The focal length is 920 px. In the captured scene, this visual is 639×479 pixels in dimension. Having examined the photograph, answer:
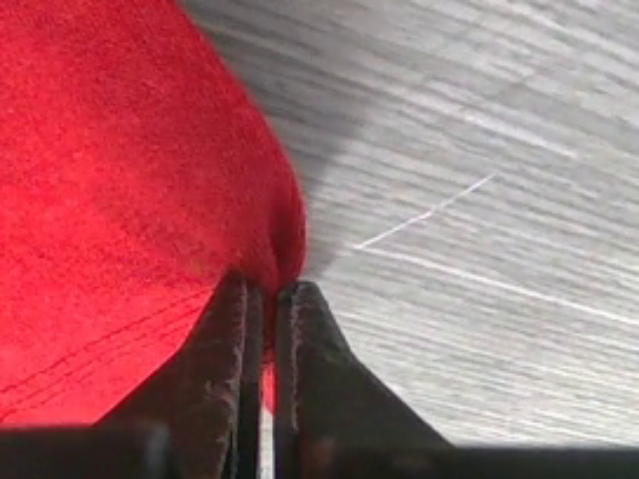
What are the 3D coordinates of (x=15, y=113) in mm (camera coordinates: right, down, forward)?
(-44, -18, 130)

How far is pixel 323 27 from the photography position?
131mm

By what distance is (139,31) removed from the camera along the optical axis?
124 millimetres

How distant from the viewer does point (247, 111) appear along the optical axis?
135 millimetres

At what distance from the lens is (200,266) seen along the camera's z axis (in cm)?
15.3

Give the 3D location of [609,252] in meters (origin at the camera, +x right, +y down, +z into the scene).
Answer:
(0.054, 0.002, 0.174)

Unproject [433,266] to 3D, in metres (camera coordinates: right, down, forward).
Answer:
(0.021, 0.005, 0.171)

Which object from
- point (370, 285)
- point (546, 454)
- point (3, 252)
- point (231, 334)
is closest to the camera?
point (546, 454)

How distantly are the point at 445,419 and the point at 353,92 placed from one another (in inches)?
3.76

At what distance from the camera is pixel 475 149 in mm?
151

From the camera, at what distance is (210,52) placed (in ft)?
0.421

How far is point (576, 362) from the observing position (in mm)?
199

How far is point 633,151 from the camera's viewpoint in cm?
15.6

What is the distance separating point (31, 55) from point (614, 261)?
11.3 centimetres

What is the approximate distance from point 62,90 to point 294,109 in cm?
3.5

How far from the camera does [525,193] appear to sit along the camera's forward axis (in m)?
0.160

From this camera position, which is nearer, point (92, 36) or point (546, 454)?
point (546, 454)

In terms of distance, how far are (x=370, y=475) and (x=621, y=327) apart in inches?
6.57

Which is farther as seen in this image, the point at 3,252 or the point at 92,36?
the point at 3,252

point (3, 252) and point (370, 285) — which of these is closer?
point (3, 252)

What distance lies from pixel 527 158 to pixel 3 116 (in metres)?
0.084

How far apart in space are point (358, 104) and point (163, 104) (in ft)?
0.100

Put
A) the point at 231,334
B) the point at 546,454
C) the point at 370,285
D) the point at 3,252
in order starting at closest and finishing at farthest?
the point at 546,454 < the point at 231,334 < the point at 3,252 < the point at 370,285
